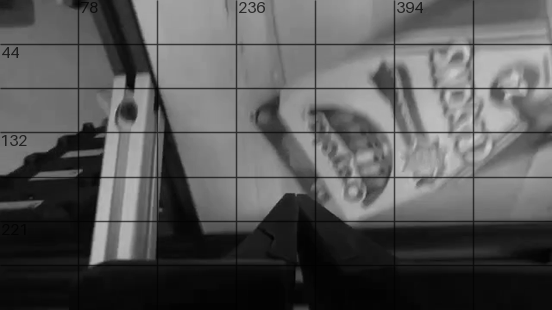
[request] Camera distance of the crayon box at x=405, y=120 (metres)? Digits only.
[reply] 0.116
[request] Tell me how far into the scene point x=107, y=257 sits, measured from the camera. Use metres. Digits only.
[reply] 0.119
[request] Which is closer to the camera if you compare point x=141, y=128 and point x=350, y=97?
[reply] point x=350, y=97
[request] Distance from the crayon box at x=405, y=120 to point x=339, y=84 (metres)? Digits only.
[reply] 0.032
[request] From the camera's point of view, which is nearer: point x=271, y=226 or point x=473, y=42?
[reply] point x=271, y=226
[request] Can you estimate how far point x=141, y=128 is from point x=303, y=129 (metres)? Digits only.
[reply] 0.078
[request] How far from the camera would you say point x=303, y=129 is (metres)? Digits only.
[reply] 0.122
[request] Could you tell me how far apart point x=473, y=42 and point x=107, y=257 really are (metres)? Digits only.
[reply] 0.167
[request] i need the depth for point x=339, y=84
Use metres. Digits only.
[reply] 0.111
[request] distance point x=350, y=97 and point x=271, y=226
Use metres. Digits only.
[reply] 0.065
